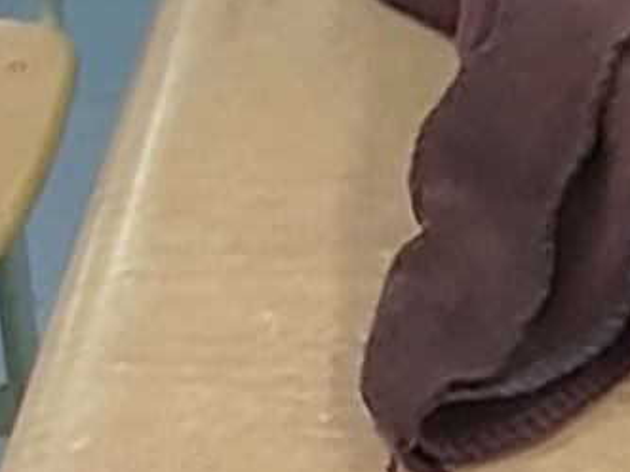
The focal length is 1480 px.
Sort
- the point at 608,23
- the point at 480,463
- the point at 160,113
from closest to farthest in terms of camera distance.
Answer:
1. the point at 480,463
2. the point at 608,23
3. the point at 160,113

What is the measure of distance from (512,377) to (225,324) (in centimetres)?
7.2

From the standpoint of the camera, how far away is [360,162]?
0.42m

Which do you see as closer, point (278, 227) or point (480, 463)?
point (480, 463)

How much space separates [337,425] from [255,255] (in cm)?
6.3

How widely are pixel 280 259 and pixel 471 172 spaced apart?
2.13 inches

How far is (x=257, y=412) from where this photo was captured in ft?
1.10

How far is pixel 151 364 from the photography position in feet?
1.14

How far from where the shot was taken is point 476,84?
377 millimetres

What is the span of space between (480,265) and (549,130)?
4.0 cm

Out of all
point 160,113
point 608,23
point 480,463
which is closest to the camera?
point 480,463

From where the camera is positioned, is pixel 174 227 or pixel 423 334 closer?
pixel 423 334

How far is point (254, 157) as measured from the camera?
41.5 cm

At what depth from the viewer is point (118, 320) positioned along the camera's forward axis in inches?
14.20

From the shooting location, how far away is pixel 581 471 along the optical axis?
322 mm

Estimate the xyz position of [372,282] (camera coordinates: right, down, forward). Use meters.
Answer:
(0.014, 0.011, 0.362)

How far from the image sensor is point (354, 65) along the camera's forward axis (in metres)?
0.46

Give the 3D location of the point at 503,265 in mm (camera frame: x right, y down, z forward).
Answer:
(43, 7, 338)

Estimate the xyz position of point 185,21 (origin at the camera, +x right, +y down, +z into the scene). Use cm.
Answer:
(-4.3, -7.2, 49.3)

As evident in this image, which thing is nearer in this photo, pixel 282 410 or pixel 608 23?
pixel 282 410

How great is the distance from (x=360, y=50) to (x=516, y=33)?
0.313ft

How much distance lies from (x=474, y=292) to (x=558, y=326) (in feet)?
0.07

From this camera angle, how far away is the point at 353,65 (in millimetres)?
458
